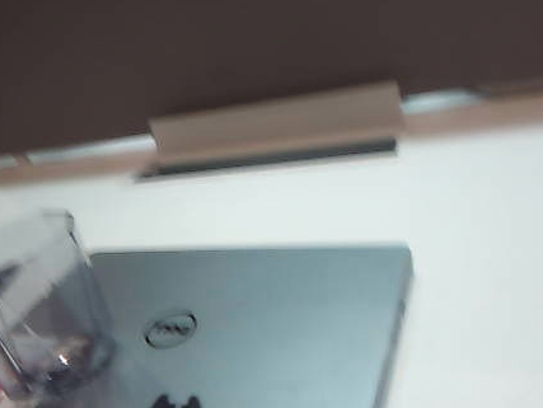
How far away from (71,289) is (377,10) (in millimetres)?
506

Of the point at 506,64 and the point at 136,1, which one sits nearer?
the point at 506,64

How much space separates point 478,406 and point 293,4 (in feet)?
1.779

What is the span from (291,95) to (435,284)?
421mm

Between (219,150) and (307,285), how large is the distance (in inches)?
17.04

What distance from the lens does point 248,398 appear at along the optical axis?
0.354m

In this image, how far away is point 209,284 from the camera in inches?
18.80

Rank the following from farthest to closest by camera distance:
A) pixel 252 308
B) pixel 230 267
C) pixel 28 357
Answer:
pixel 230 267
pixel 252 308
pixel 28 357

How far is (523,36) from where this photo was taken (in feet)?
2.237

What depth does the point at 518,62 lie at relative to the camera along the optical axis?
699mm

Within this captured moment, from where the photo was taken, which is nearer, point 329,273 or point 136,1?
point 329,273

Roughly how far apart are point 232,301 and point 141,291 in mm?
92

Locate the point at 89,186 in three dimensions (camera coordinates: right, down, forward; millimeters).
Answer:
(-269, -26, 839)

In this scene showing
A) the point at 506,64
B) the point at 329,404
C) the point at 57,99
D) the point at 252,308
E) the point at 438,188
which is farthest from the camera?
the point at 57,99

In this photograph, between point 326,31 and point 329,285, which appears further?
point 326,31

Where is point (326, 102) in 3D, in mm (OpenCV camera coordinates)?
(72, -134, 765)

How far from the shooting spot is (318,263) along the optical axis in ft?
1.532

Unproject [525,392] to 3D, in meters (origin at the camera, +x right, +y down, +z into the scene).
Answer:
(0.142, 0.105, 0.338)

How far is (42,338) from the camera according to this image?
37.4cm

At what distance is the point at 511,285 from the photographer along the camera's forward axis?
1.389 feet

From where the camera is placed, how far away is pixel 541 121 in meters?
0.660

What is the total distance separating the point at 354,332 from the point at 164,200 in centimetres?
39.3

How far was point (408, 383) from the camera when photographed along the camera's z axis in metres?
0.362
